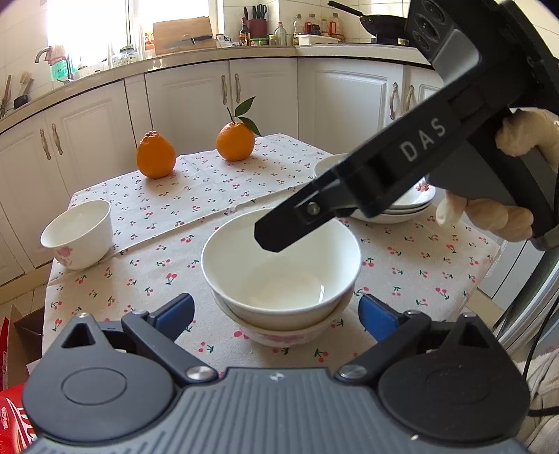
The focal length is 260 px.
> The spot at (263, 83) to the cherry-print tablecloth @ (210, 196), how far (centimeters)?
Straight line: 98.9 cm.
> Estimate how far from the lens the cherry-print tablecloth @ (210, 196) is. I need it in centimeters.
The camera is 40.7 cm from the cherry-print tablecloth @ (210, 196).
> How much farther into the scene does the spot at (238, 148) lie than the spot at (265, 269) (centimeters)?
The spot at (238, 148) sits 32.1 cm further back.
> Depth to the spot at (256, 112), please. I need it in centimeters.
119.4 cm from the camera.
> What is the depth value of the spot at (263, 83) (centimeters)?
112.4 cm, roughly.
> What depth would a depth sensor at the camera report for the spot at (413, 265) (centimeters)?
I'd estimate 26.6 cm.
